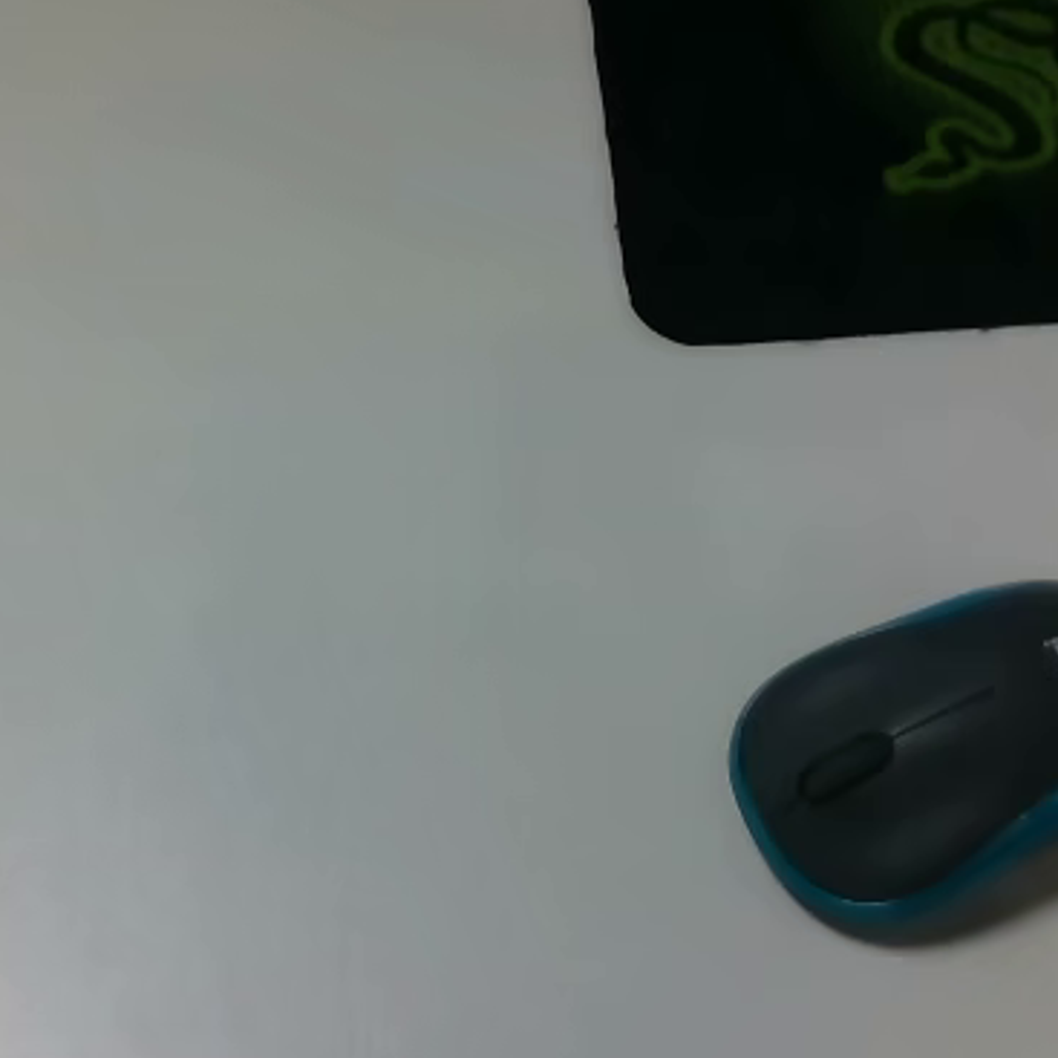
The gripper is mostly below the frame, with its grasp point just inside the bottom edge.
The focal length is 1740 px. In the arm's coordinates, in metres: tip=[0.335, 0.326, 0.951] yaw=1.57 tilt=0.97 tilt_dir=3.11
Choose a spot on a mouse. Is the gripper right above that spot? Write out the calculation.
Mouse: at (987, 725)
Going straight down, the gripper lands: below the image
Error right in the image: about 0.118 m
Error up in the image: about 0.122 m
Image right, in the arm's axes = (cos(yaw), sin(yaw)) = (cos(1.57), sin(1.57)) = (0.001, 1.000)
Image up, in the arm's axes = (-sin(yaw), cos(yaw)) = (-1.000, 0.001)
Move = error right * image right + error up * image up = 0.118 * (0.001, 1.000) + 0.122 * (-1.000, 0.001) = (-0.122, 0.118) m
Target = tip + move = (0.335, 0.326) + (-0.122, 0.118) = (0.213, 0.444) m
Length of the move = sqrt((-0.122)^2 + 0.118^2) = 0.170 m
Lined up (within 0.02 m)? 0.170 >= 0.02, so no
